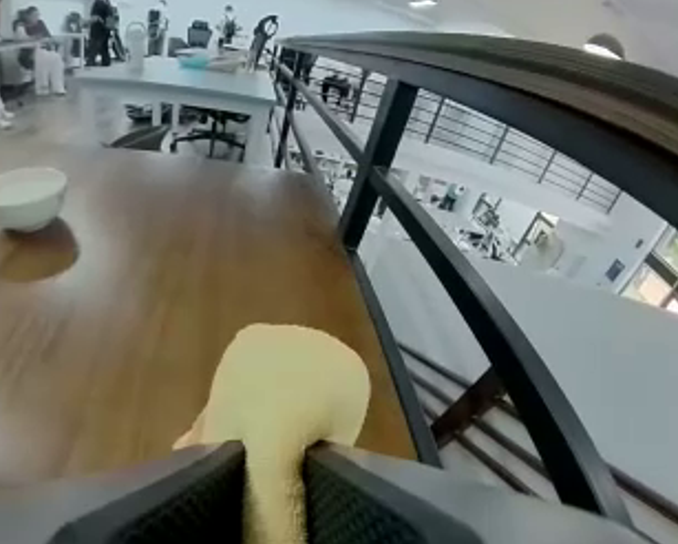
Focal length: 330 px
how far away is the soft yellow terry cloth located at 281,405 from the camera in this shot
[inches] ~4.1 inches.
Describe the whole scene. A gripper with dark, textured fingers holds a pale yellow cloth over a brown wooden tabletop, with a white bowl on the left. A dark railing runs along the right side, overlooking a lower floor. In the background there are white tables, a black office chair and a few people in a bright room.
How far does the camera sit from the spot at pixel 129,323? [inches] ~9.3 inches.
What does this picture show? A gripper holds a pale yellow cloth over a brown wooden table beside a dark metal railing, with a bright open workspace beyond.
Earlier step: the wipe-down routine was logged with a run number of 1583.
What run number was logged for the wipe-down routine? The logged run number was 1583.
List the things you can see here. A yellow cloth, a white bowl, a wooden table, a dark railing, white tables, an office chair, some people and the gripper's fingers.
